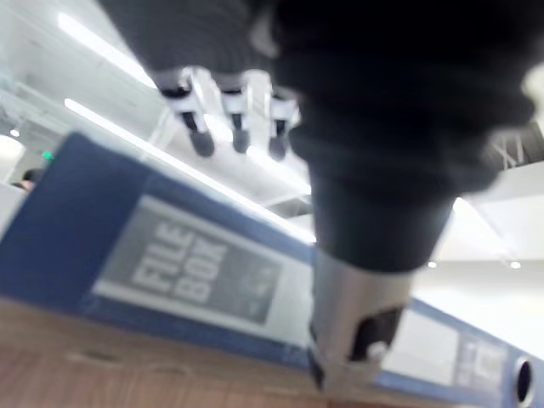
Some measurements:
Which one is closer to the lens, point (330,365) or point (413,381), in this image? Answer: Point (330,365).
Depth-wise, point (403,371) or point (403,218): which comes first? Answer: Point (403,218).
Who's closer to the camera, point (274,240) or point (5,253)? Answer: Point (5,253).
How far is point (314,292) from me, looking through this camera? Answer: Approximately 8 cm.
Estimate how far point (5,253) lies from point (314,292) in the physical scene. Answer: Approximately 8 cm.
